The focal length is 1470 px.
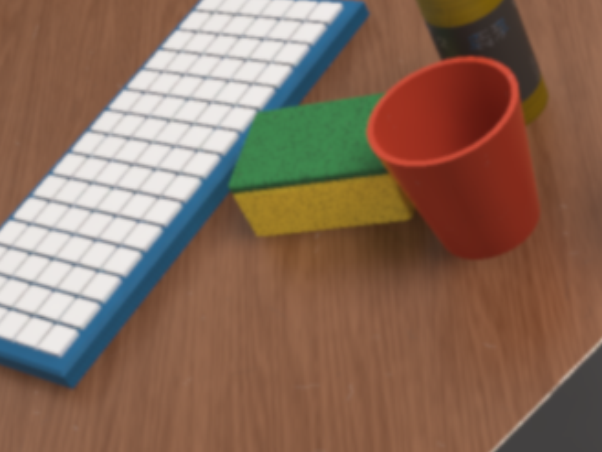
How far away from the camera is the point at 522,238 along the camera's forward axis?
71.4cm

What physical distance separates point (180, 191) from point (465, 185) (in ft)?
0.684

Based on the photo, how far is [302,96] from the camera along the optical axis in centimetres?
86.8

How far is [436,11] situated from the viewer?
2.397 ft

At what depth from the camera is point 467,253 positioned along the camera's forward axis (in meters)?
0.717

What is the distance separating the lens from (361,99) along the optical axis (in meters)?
0.780

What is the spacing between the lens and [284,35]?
35.29 inches

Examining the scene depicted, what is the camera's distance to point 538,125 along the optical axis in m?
0.772

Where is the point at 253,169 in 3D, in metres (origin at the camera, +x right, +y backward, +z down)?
(-0.025, -0.774, -0.030)

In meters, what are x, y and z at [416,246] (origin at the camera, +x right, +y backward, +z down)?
(0.058, -0.743, 0.010)

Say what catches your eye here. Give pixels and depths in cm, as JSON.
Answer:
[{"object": "sponge", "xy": [315, 171], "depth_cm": 75.2}, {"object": "cup", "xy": [474, 182], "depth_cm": 67.3}]

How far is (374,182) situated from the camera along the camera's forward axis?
0.742 m
